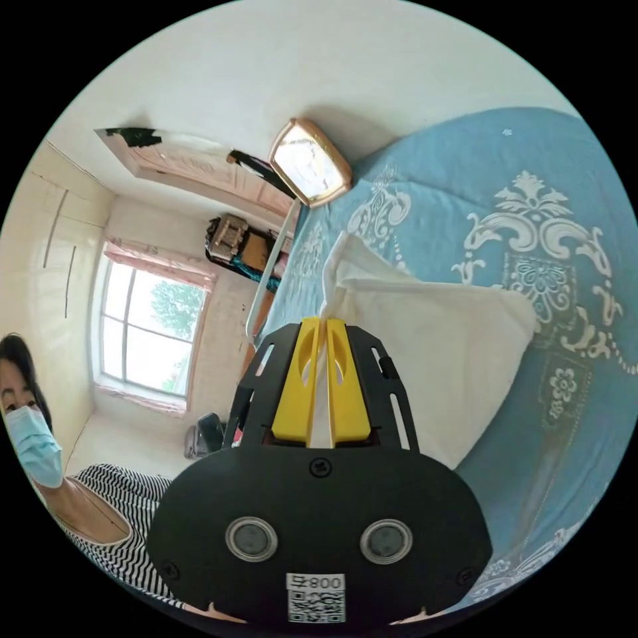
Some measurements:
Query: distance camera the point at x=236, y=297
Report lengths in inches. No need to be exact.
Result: The range from the camera to the point at x=236, y=297 is 130 in.
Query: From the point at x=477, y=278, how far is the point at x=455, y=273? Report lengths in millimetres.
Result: The direct distance between the point at x=477, y=278 and the point at x=455, y=273 works out to 44 mm.
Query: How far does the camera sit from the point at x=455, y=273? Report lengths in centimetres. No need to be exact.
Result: Relative to the camera, the point at x=455, y=273 sits at a depth of 27 cm.
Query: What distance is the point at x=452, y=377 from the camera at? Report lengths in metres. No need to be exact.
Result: The depth of the point at x=452, y=377 is 0.23 m.
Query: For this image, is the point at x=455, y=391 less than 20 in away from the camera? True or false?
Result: True.
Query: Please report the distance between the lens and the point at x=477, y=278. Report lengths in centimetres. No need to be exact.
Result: The estimated depth of the point at x=477, y=278 from the camera is 24 cm.
